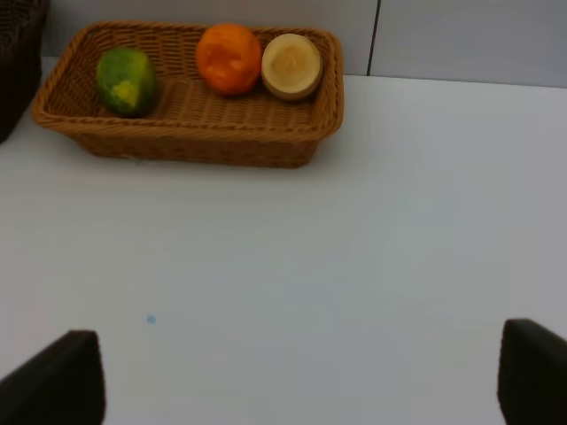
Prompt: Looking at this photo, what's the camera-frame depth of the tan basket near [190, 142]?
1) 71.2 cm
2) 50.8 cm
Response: 2)

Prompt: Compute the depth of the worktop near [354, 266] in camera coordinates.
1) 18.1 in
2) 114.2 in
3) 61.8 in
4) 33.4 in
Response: 1)

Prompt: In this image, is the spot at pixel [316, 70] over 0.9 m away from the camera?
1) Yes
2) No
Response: 2)

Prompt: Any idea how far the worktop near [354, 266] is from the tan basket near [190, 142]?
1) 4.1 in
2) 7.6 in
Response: 2)

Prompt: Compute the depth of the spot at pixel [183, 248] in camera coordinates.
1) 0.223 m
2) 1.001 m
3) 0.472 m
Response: 3)

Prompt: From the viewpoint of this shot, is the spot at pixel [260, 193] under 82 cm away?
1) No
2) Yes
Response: 2)

